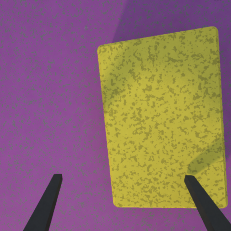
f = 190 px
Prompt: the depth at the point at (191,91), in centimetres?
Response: Approximately 12 cm.

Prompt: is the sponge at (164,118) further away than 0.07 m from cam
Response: Yes

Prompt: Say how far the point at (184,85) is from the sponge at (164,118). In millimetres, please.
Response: Looks like 23 mm.

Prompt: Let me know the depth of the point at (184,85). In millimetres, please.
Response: Estimated at 119 mm.

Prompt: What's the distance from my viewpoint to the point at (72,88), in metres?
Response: 0.16 m, roughly.

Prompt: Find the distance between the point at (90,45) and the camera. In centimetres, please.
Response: It's about 16 cm away.

